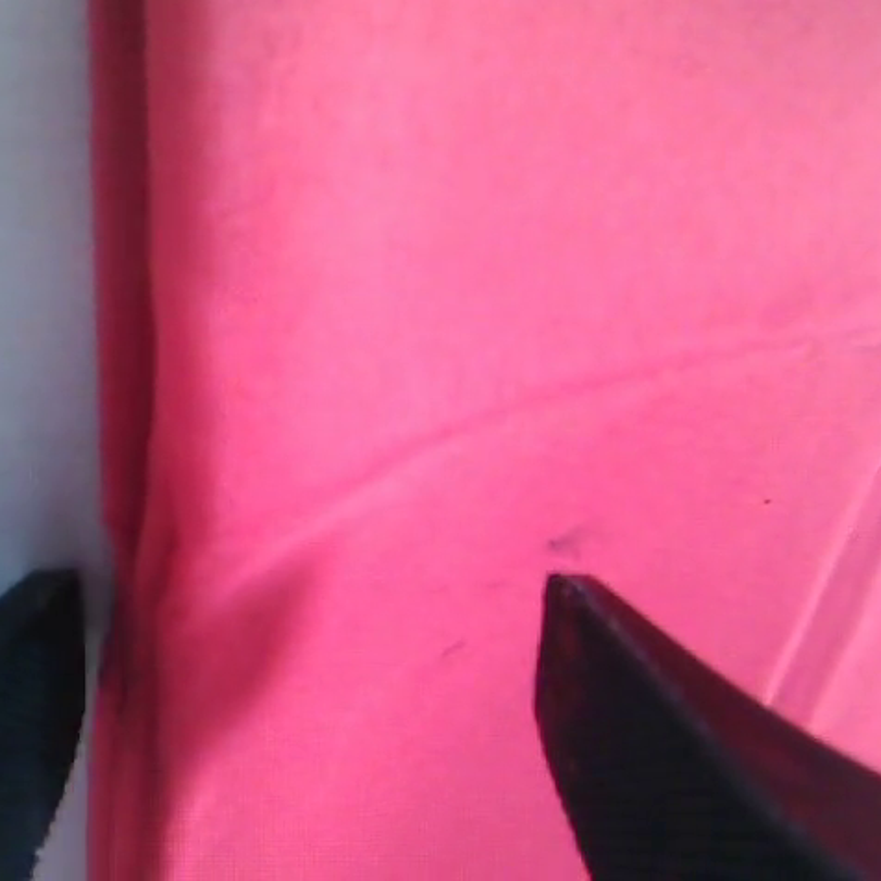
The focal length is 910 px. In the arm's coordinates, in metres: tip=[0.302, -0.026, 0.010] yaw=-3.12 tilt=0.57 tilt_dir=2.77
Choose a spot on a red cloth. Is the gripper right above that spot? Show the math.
Red cloth: at (495, 324)
Spot straight below the gripper: (242, 539)
Gap right in the image ≈ 0.048 m
Gap up in the image ≈ 0.022 m
Image right, in the arm's axes = (cos(yaw), sin(yaw)) = (cos(-3.12), sin(-3.12)) = (-1.000, -0.022)
Image up, in the arm's axes = (-sin(yaw), cos(yaw)) = (0.022, -1.000)
Move = gap right × image right + gap up × image up = 0.048 × (-1.000, -0.022) + 0.022 × (0.022, -1.000) = (-0.048, -0.023) m
New position = tip + move = (0.302, -0.026) + (-0.048, -0.023) = (0.254, -0.049) m
Length of the move = √((-0.048)² + (-0.023)²) = 0.053 m
Lined up (within 0.02 m)? 0.053 ≥ 0.02, so no
